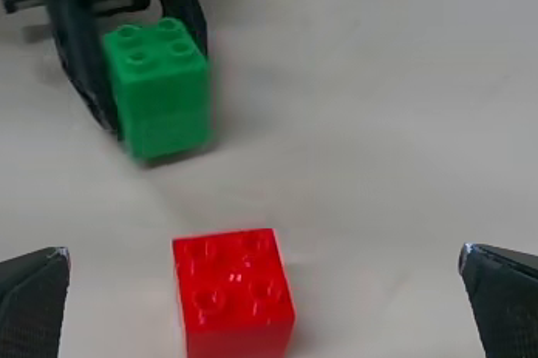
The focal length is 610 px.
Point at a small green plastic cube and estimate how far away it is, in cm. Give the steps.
Location: (160, 71)
Edges: (150, 27), (175, 153)
Size in the image = sqrt((175 - 150)^2 + (153 - 27)^2) = 128 px
Physical size: about 4.3 cm
Distance = focal length * physical size / size in the image = 610 * 4.3 / 128 = 20.5 cm
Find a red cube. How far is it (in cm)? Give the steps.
Location: (235, 300)
Edges: (181, 308), (289, 295)
Size in the image = sqrt((289 - 181)^2 + (308 - 295)^2) = 109 px
Physical size: about 2.6 cm
Distance = focal length * physical size / size in the image = 610 * 2.6 / 109 = 14.6 cm
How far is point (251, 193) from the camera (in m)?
0.210
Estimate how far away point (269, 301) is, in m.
0.148
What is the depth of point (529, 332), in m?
0.082
